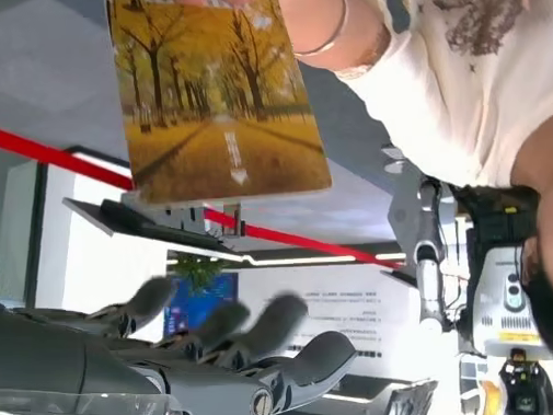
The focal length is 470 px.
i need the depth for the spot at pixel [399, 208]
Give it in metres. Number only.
3.215
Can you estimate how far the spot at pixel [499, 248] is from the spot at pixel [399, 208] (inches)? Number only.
61.1
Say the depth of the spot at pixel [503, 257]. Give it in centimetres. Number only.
164.3
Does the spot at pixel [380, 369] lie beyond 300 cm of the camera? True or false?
True.
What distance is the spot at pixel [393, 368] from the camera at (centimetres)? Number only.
588.1
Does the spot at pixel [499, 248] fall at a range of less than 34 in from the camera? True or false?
False.
